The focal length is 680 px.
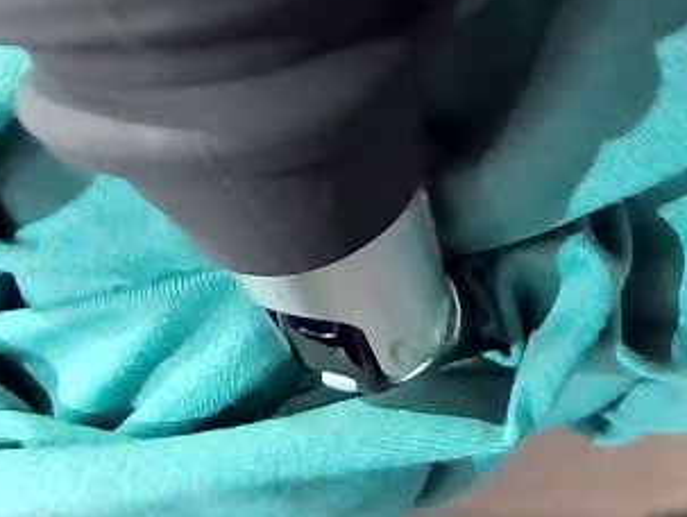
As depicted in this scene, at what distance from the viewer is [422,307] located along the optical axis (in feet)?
0.317

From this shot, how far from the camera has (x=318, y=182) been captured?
0.078 m

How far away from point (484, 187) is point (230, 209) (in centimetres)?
3.3

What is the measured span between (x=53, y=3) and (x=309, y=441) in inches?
2.65

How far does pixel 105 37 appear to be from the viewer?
63 mm

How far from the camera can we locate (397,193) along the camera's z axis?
0.275 feet

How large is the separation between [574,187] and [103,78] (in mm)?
58

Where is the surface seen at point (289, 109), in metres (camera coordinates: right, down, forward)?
(-0.005, -0.015, 0.067)

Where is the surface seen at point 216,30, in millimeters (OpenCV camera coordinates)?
(-11, -20, 61)

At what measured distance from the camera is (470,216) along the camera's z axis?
0.308 ft

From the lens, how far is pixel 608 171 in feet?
0.285

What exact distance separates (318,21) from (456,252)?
47 millimetres

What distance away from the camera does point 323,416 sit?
0.105m

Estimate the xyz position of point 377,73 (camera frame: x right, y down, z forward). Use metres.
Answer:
(0.003, -0.018, 0.066)

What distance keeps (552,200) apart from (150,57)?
5.3 centimetres

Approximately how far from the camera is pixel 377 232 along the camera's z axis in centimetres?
8.5

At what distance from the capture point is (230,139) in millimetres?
70
